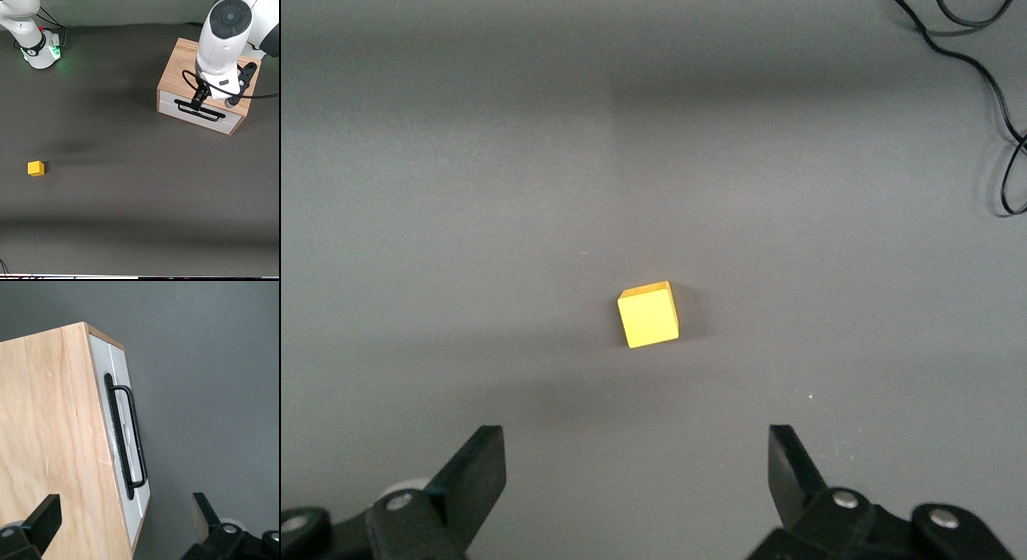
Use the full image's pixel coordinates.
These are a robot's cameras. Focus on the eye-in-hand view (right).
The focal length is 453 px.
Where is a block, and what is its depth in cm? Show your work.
Location: (648, 315)
Edge pixels: (621, 320), (675, 309)
Size in the image = √((675 - 621)² + (320 - 309)²) = 55 px
Actual size ≈ 5.2 cm
Distance = focal length × actual size / size in the image = 453 × 5.2 / 55 = 42.8 cm
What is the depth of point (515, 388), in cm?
49.8
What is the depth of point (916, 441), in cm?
49.7
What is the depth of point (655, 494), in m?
0.513
